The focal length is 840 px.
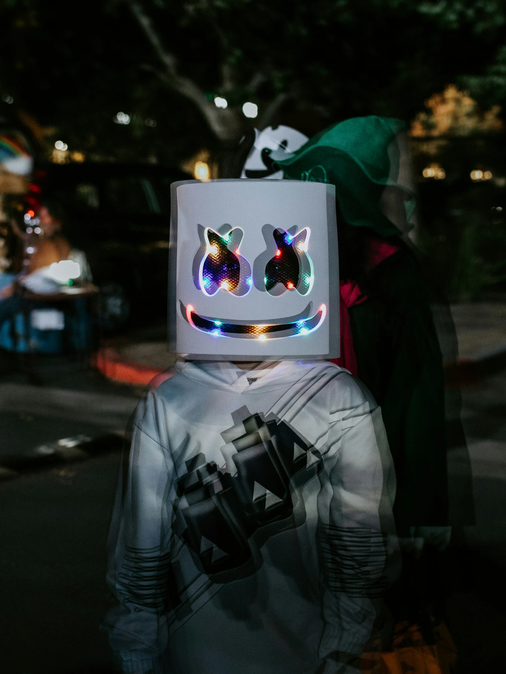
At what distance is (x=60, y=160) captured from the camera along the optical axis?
87.0 ft

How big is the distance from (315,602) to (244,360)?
52 centimetres

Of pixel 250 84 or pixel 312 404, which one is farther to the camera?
pixel 250 84

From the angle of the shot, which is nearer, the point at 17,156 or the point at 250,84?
the point at 17,156

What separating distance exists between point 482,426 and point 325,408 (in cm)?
552

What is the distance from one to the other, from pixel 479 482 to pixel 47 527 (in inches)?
106

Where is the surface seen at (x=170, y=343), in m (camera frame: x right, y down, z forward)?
(-0.17, 0.01, 1.76)

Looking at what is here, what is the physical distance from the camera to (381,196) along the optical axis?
2.54m

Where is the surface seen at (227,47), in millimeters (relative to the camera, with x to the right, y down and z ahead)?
(-471, -5312, 15477)

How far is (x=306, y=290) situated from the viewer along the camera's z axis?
5.54ft

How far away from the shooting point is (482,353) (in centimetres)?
904

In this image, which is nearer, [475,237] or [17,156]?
[17,156]

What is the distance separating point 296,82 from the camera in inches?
615

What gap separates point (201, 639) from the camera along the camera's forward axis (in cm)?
170

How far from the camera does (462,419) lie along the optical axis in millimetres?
7160

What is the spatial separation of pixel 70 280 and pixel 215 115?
339 inches

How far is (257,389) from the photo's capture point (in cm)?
171

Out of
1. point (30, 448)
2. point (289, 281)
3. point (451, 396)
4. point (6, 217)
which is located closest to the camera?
point (289, 281)

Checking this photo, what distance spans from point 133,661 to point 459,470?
10.1 feet

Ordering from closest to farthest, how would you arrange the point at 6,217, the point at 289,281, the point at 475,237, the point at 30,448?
1. the point at 289,281
2. the point at 30,448
3. the point at 6,217
4. the point at 475,237

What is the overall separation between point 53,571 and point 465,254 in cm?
1060

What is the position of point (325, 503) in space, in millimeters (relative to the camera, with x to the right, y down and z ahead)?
(148, 342, 1731)

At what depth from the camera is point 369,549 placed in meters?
1.71
